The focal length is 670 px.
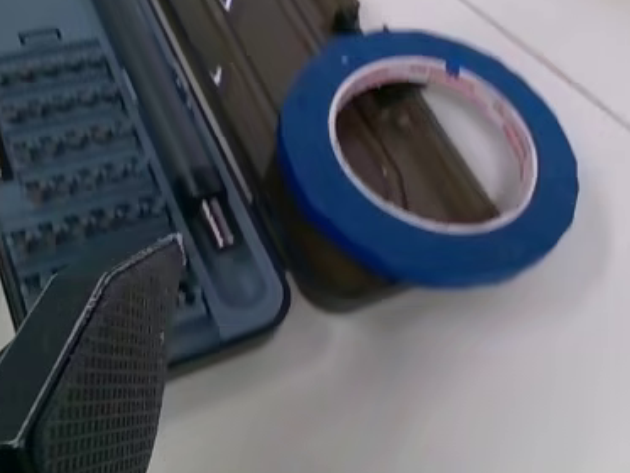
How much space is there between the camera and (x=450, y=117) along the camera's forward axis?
0.29m

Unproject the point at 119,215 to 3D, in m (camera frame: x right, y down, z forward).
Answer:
(-0.062, -0.007, 0.212)

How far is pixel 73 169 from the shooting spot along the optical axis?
220 millimetres

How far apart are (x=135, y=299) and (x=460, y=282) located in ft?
0.49

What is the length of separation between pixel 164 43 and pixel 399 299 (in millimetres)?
131

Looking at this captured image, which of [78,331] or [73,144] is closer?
[78,331]

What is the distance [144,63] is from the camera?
24.1 cm

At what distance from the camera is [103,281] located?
7.6cm

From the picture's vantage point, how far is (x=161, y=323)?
9.2cm

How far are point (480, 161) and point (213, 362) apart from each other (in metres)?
0.14

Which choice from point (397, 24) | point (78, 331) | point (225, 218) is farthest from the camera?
point (397, 24)

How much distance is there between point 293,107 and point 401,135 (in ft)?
0.17

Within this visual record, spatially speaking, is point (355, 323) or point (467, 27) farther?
point (467, 27)

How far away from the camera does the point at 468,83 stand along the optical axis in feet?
0.91

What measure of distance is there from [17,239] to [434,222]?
0.14 m

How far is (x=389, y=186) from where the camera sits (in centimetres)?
25.6

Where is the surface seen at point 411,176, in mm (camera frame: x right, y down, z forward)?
(38, -24, 260)

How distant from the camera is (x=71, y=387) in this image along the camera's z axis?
6.5 cm

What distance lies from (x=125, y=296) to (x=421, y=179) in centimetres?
19.3

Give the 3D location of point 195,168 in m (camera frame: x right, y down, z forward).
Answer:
(-0.039, -0.023, 0.220)

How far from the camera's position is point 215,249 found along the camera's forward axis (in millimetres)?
211

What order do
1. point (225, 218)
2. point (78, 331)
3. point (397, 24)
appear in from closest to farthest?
point (78, 331) → point (225, 218) → point (397, 24)

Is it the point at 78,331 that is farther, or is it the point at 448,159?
the point at 448,159
